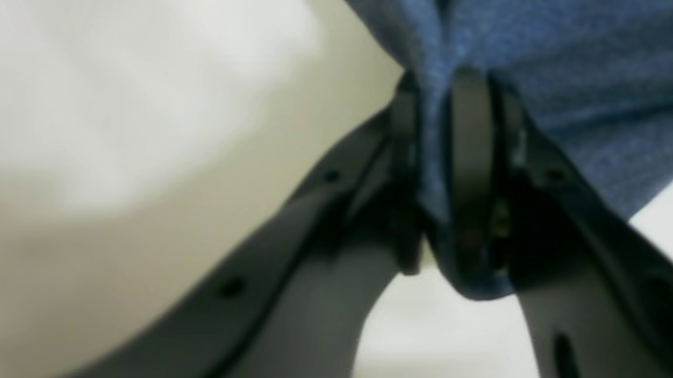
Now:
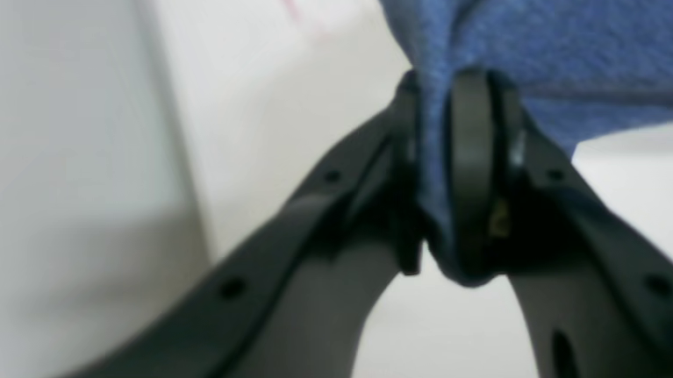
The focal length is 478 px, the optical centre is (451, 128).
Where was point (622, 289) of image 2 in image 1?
on the gripper
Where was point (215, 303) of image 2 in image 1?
on the gripper
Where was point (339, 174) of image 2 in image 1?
on the gripper
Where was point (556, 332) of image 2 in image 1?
on the gripper
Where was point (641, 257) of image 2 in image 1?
on the gripper
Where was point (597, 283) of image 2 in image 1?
on the gripper
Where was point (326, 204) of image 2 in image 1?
on the gripper
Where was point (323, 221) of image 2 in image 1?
on the gripper
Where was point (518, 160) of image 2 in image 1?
on the gripper
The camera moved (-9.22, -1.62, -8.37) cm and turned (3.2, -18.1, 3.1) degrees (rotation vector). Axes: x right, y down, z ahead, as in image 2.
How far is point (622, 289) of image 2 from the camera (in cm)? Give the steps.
Match in image 1: it moves with the camera, so can't triangulate
Depth ≈ 6.1 cm
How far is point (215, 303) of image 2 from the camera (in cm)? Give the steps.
Match in image 1: it moves with the camera, so can't triangulate
Depth ≈ 5.9 cm
